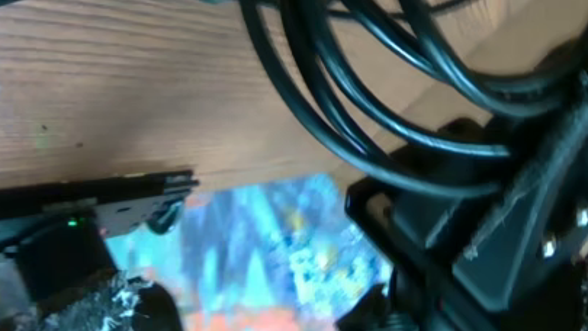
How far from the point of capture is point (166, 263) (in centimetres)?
120.7

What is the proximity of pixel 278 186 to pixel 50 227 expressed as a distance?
631 mm

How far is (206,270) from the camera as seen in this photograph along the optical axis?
1.135m

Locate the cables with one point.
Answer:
[376, 29]

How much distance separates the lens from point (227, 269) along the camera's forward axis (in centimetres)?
110.1

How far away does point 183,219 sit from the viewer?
3.822ft

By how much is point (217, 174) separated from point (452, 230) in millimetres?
463

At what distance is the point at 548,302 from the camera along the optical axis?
149mm

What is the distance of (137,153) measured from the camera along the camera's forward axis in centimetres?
44.7

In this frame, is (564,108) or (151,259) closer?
(564,108)

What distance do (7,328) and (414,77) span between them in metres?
0.680

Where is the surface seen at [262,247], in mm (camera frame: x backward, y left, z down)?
(-1043, 63, 173)

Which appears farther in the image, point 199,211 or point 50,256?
point 199,211

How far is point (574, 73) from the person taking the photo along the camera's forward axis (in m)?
0.117

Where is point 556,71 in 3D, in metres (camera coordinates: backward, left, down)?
(-0.114, -0.069, -0.025)

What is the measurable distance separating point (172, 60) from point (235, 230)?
29.80 inches

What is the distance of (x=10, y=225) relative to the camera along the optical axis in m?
0.382

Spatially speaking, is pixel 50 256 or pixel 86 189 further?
pixel 86 189
